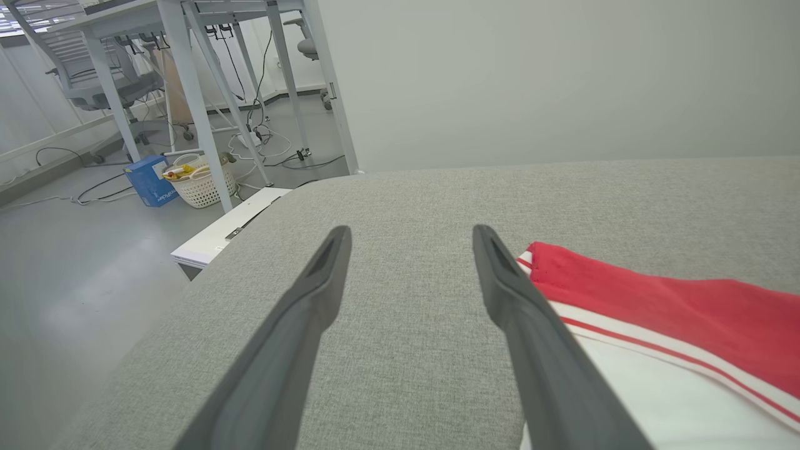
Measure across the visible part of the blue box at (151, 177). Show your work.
True size ≈ 22.3 cm
Endpoints: (142, 159), (164, 203)
Size in pixels = √((164 - 142)² + (203 - 159)²) = 49 px
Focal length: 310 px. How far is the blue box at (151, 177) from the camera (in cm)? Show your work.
Depth = focal length · true size / size in pixels = 310 · 22.3 / 49 = 141.1 cm
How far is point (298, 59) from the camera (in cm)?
275.0
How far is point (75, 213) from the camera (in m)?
1.706
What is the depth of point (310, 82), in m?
2.868
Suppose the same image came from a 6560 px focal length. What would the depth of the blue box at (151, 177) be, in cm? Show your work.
Depth = focal length · true size / size in pixels = 6560 · 22.3 / 49 = 2985.5 cm
